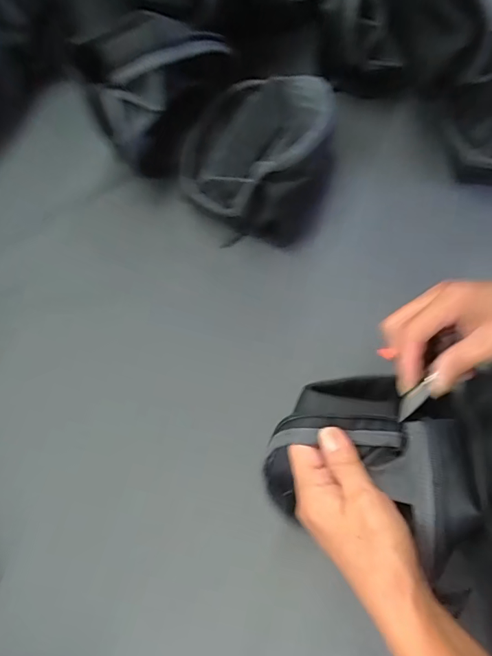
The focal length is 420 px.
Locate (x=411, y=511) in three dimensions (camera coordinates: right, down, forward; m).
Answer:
(0.101, 0.112, 0.247)

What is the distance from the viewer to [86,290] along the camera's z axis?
19.84 inches

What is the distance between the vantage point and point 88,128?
0.471m

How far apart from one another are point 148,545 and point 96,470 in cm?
10.8

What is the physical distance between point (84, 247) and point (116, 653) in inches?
17.11

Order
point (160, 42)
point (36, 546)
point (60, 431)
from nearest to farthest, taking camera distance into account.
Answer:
point (160, 42), point (36, 546), point (60, 431)

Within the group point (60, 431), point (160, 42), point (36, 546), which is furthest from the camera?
point (60, 431)

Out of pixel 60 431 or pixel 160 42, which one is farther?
pixel 60 431

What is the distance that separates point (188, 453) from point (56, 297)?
247 mm

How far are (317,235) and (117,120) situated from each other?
0.802 ft

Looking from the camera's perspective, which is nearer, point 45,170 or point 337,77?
point 45,170

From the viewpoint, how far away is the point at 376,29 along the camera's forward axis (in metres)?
0.454

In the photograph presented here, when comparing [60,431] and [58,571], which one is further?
[60,431]

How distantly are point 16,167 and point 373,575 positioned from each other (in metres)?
0.521

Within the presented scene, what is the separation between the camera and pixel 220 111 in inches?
19.51

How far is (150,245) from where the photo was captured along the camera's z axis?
1.613ft

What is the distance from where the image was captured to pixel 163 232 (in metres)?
0.496

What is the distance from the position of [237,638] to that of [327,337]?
0.336m

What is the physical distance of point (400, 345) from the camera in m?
0.283

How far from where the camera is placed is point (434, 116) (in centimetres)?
50.5

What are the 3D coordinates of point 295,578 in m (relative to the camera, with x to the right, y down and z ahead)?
(0.055, 0.276, 0.446)

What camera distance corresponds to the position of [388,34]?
0.450 m

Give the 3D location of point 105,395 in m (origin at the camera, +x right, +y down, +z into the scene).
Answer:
(-0.174, 0.086, 0.525)
